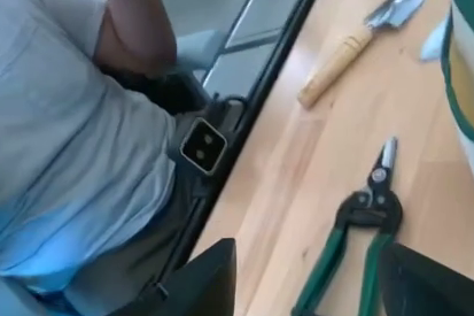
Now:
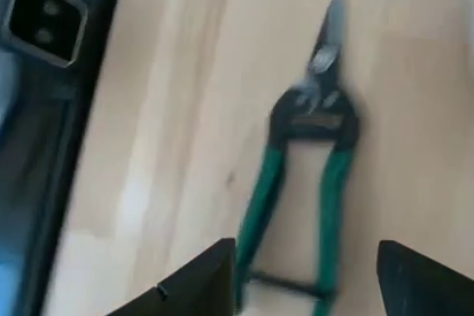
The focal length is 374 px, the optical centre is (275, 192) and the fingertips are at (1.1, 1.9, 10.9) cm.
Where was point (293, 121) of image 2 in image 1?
[353, 212]
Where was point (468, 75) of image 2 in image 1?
out of view
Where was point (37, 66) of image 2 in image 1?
[190, 172]
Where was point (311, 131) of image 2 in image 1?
[366, 220]
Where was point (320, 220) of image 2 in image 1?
[365, 280]
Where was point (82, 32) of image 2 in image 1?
[222, 154]
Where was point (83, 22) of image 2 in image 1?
[224, 148]
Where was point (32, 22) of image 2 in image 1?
[196, 146]
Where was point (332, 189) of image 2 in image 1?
[375, 258]
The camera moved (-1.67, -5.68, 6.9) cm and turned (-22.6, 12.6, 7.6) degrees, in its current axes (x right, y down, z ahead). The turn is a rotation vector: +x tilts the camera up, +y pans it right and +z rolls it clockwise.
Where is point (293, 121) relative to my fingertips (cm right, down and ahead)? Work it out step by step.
Match in image 1: (353, 212)
Lens distortion: small
Corrected for the turn = (353, 212) rotated by (22.6, -12.6, -7.6) degrees = (263, 55)
Parallax in y = 55 - 121 = -66 px
Pixels from centre = 55 - 192 = -137 px
Depth = (focal length * move down - pixels from centre * move ahead) / parallax = (374 * (-5.68) - (-137) * 6.9) / (-66) = (-2124.32 - (-945.3)) / (-66) = -1179.02 / (-66) = 17.9 cm
Right of the camera = (x - centre x) * depth / focal length = (293 - 275) * 17.9 / 374 = 0.9 cm
Down from the camera = (y - centre y) * depth / focal length = (121 - 192) * 17.9 / 374 = -3.4 cm
From the fingertips = (right, down, depth) - fingertips = (0.9, -3.4, 17.9) - (1.1, 1.9, 10.9) = (-0.2, -5.3, 7.0) cm
If I closed now, would that point be between the fingertips? no
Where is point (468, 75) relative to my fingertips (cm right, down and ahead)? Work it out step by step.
Match in image 1: out of view, so can't triangulate
Estimated depth ≈ 16.0 cm
Right of the camera = (x - centre x) * depth / focal length = (468 - 275) * 16.0 / 374 = 8.3 cm
Down from the camera = (y - centre y) * depth / focal length = (75 - 192) * 16.0 / 374 = -5.0 cm
From the fingertips = (right, down, depth) - fingertips = (8.3, -5.0, 16.0) - (1.1, 1.9, 10.9) = (7.2, -6.9, 5.1) cm
If I closed now, would that point be between the fingertips? no
